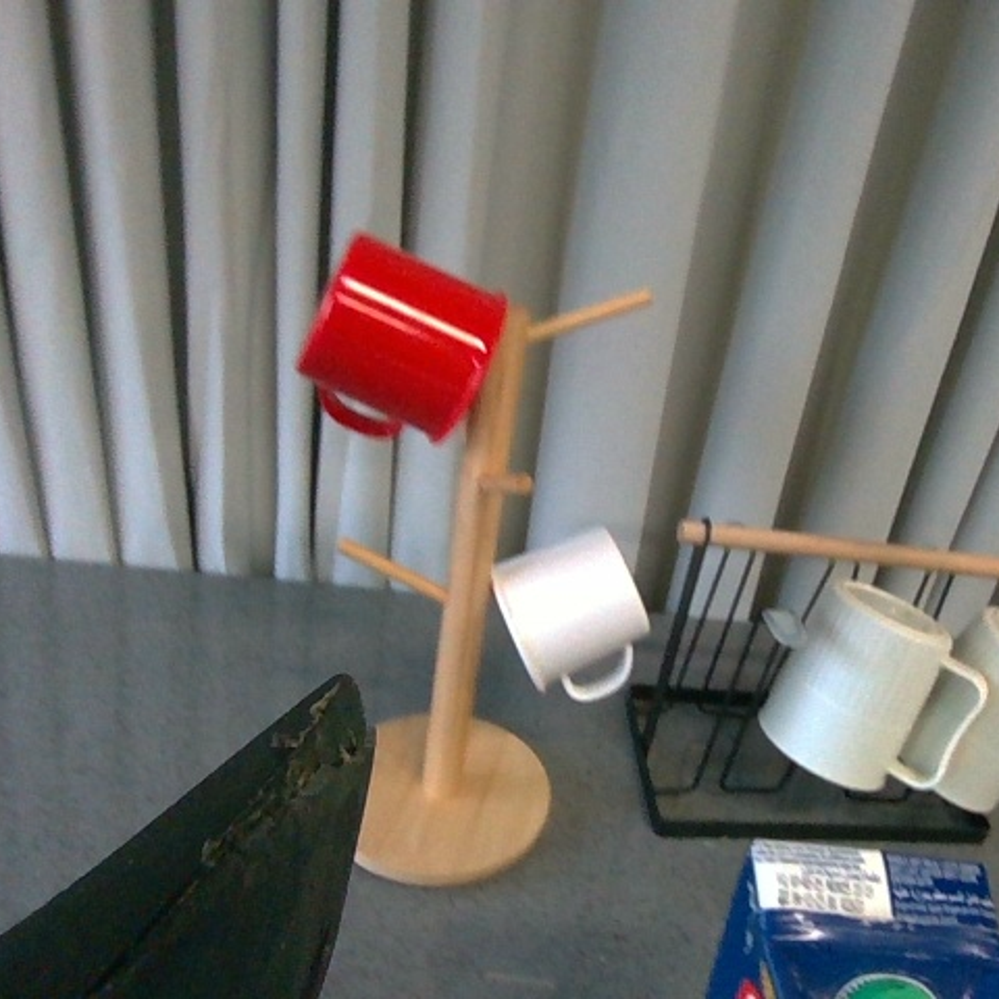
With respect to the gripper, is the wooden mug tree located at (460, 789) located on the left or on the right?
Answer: left
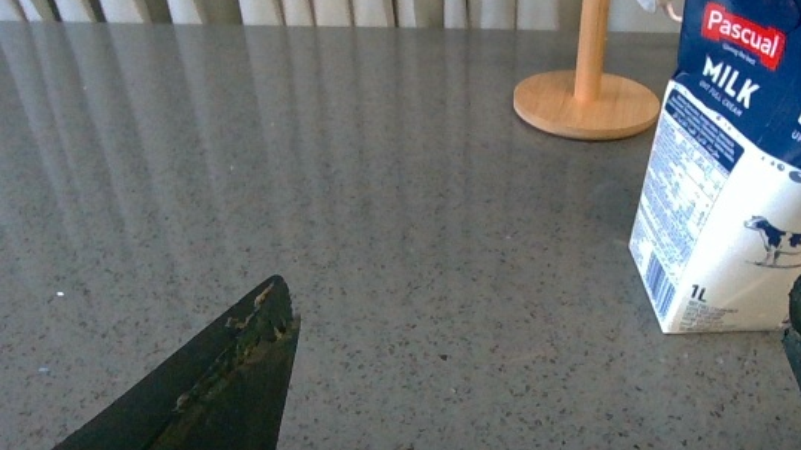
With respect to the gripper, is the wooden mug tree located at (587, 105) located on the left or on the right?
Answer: right
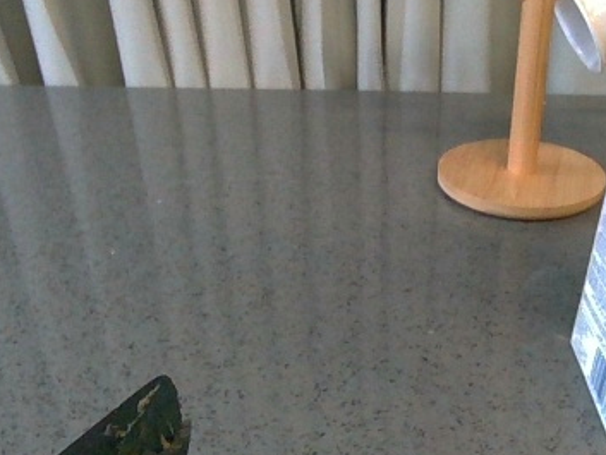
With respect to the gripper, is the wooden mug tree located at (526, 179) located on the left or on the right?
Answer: right
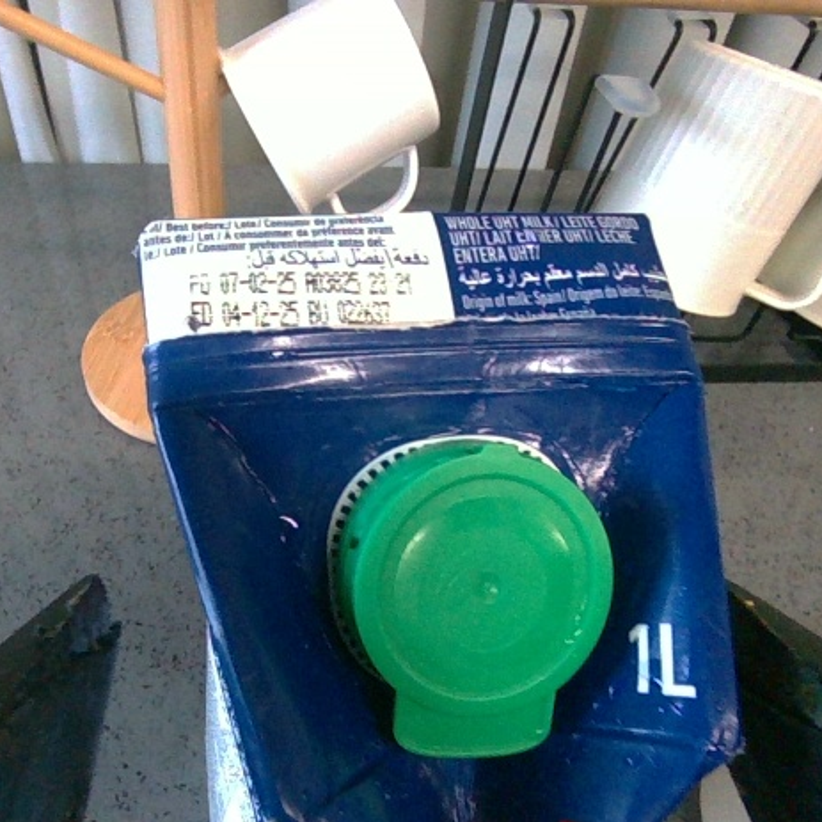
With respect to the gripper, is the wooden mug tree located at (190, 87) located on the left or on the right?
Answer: left
